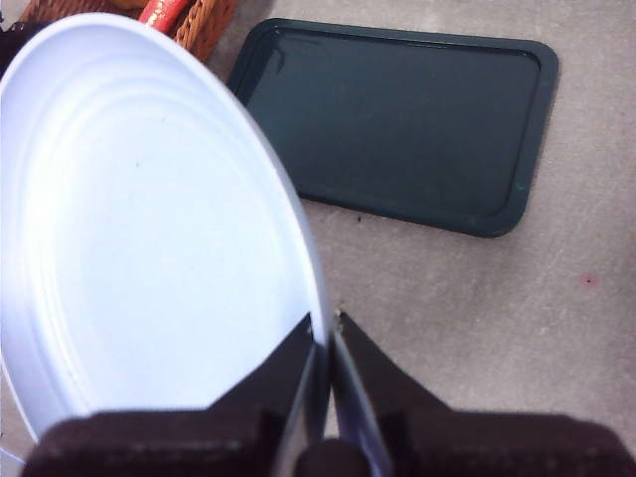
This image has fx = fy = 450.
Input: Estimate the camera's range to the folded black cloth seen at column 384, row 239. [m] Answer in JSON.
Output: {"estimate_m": null}
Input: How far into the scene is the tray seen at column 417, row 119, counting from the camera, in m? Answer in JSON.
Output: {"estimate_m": 0.359}
